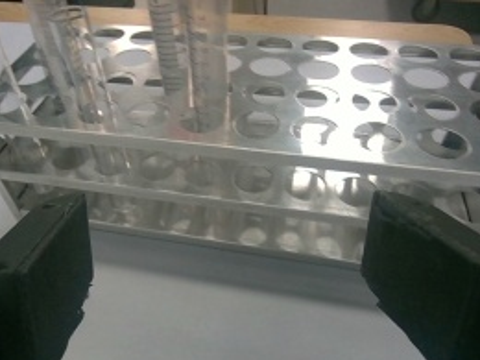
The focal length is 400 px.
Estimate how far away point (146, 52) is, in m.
0.210
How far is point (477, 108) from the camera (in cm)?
16.5
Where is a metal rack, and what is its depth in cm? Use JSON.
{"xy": [364, 115], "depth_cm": 16.3}
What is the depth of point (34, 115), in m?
0.178
